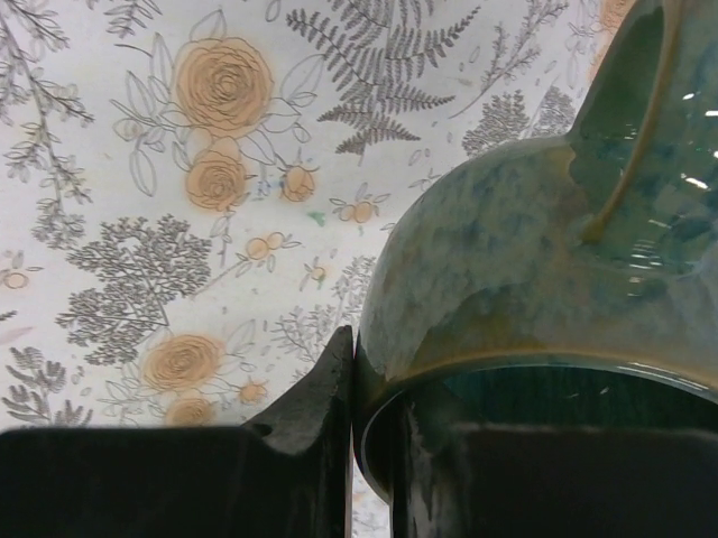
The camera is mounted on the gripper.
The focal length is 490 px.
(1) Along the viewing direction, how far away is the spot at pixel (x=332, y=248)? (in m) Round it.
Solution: It's 0.27m away.
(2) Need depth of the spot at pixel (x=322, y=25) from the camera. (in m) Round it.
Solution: The camera is 0.21m from the spot at pixel (x=322, y=25).
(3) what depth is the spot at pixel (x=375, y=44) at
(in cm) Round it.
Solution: 22cm, roughly.
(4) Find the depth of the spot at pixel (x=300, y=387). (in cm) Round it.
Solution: The spot at pixel (x=300, y=387) sits about 9cm away.
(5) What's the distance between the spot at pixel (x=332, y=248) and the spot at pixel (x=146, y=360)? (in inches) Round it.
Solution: Around 4in, point to point.
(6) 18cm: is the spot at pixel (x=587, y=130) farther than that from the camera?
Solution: no
